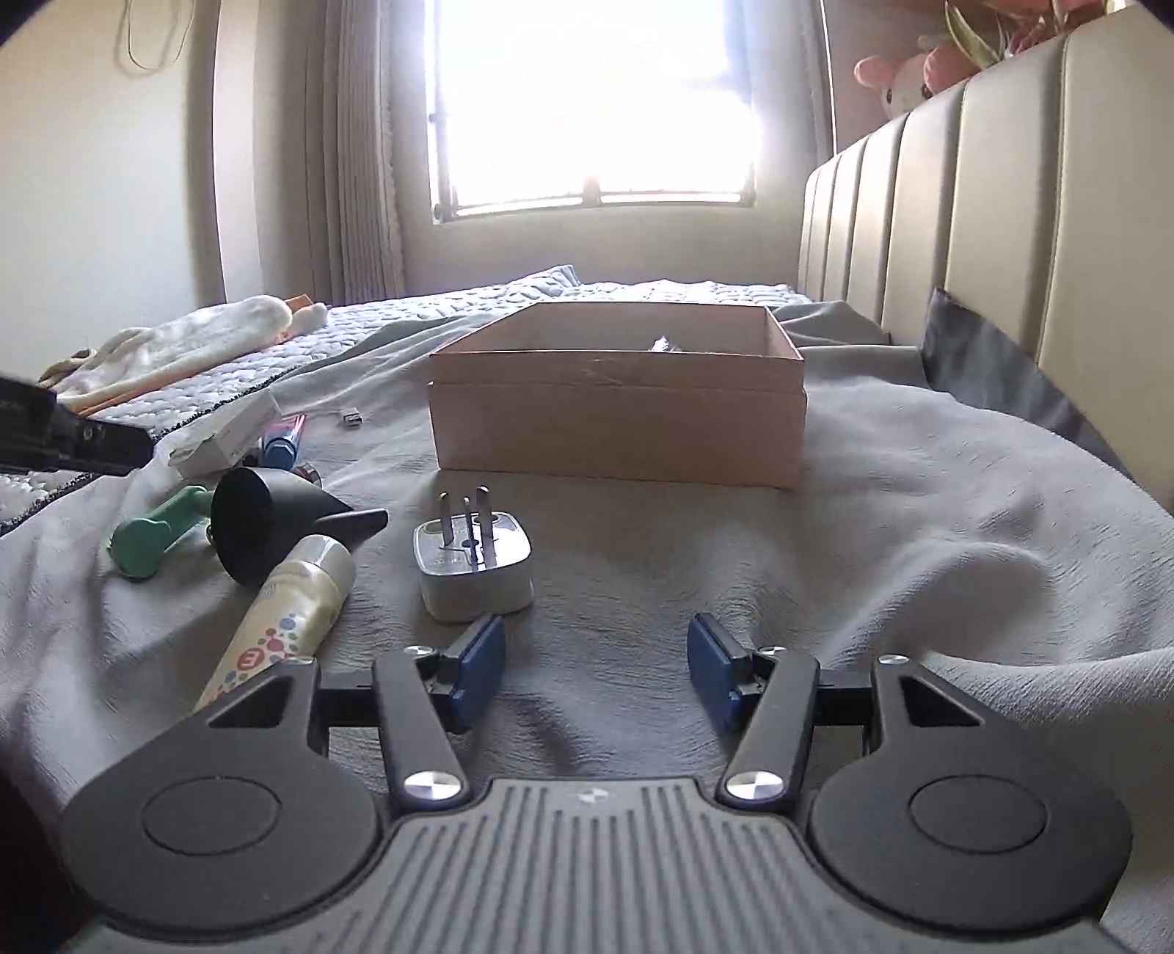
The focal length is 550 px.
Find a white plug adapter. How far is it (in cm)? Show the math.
Pixel: (475, 571)
Opposite edges: (417, 564), (529, 544)
Size in the image = √((529 - 417)² + (564 - 544)²) = 114 px
Real size ≈ 4.0 cm
Depth = focal length × real size / size in the image = 550 × 4.0 / 114 = 19.3 cm
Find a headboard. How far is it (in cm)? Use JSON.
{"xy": [972, 183], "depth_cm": 33.8}
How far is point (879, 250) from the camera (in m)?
0.611
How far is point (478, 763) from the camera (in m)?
0.127
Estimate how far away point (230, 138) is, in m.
1.422
